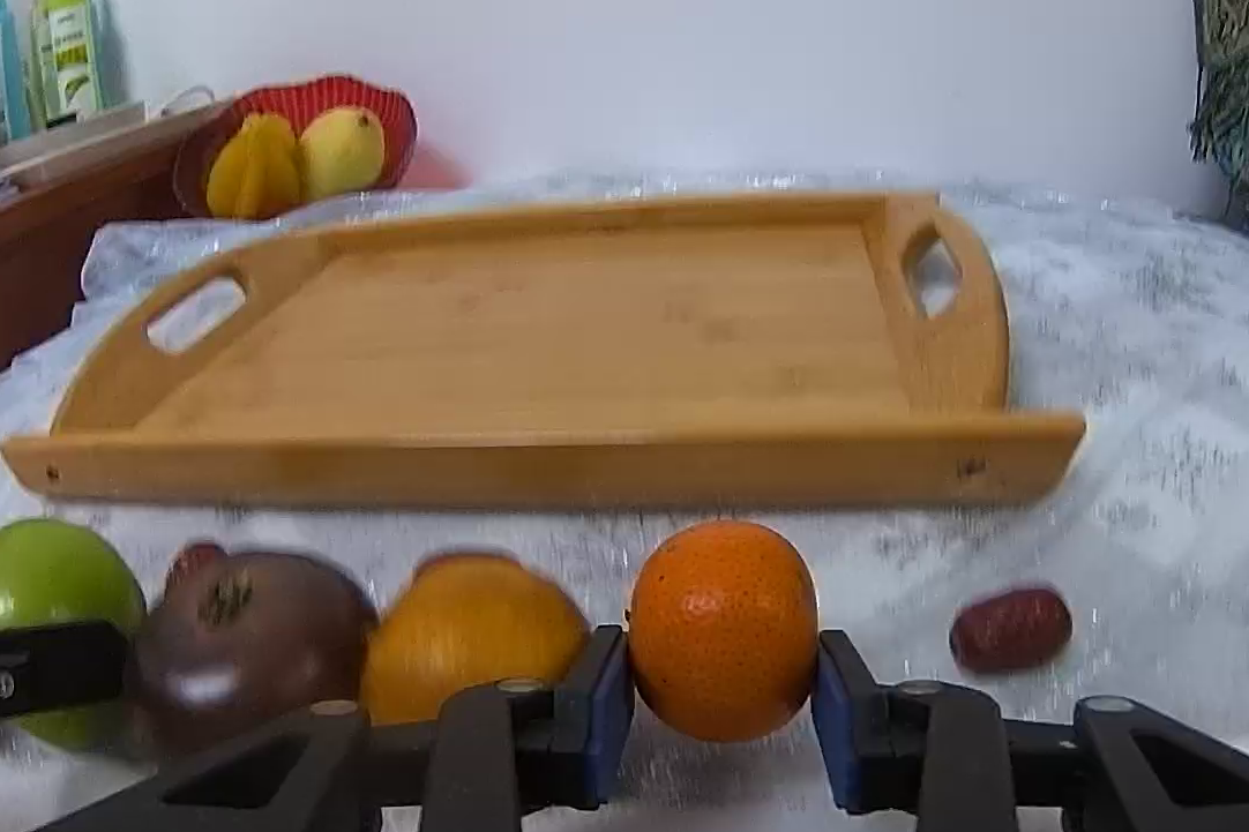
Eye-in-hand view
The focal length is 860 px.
For an observer opposite the camera and looking at it, does the apple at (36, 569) appear to the left of the small orange at (722, 606)?
Answer:
no
An arrow drawn on the photo from the small orange at (722, 606) to the apple points which way horizontally, right or left?
Answer:
left
